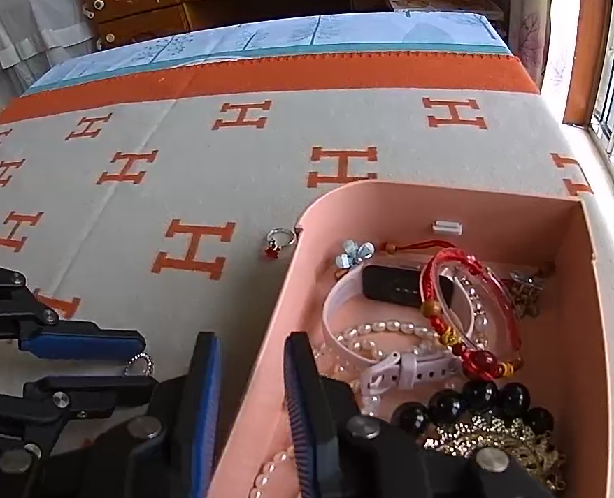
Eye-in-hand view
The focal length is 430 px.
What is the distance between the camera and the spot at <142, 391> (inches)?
6.9 in.
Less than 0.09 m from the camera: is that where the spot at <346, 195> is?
No.
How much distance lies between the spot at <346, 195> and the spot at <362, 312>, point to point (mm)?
56 mm.
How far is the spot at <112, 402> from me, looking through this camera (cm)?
15.8 cm.
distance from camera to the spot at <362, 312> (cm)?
20.3 cm.
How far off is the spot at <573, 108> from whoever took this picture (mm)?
829 mm.
